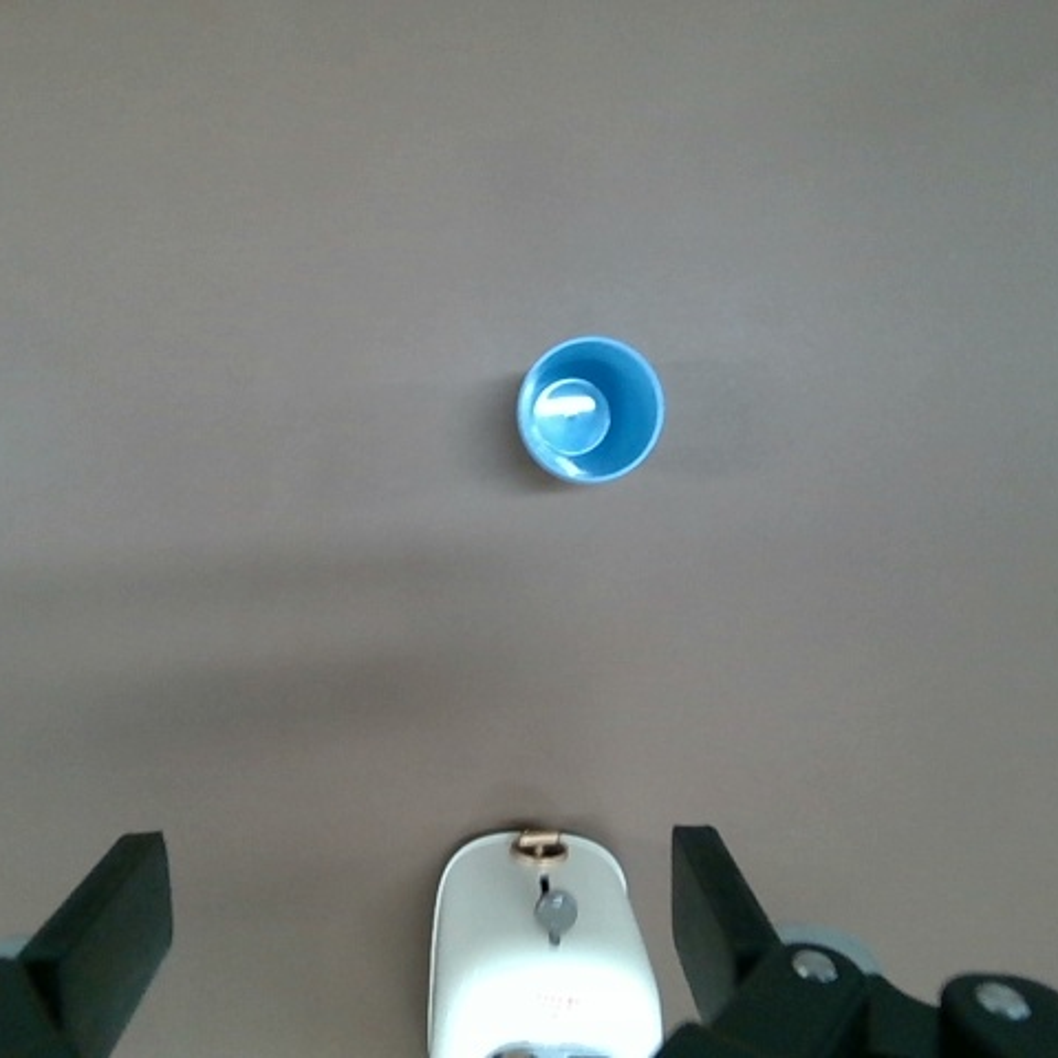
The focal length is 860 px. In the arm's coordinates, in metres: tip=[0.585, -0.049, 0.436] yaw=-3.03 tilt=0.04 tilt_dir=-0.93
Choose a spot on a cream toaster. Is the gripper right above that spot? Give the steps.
Cream toaster: pixel (549, 955)
Spot straight below the gripper: (470, 568)
Offset right in the image ~ 0.046 m
Offset up in the image ~ -0.202 m
Image right, in the arm's axes = (cos(yaw), sin(yaw)) = (cos(-3.03), sin(-3.03)) = (-0.994, -0.111)
Image up, in the arm's axes = (-sin(yaw), cos(yaw)) = (0.111, -0.994)
Move = offset right * image right + offset up * image up = 0.046 * (-0.994, -0.111) + (-0.202) * (0.111, -0.994) = (-0.068, 0.196) m
New position = tip + move = (0.585, -0.049) + (-0.068, 0.196) = (0.517, 0.147) m
Distance to move = sqrt((-0.068)**2 + 0.196**2) = 0.207 m
Lined up (within 0.02 m)? 0.207 >= 0.02, so no
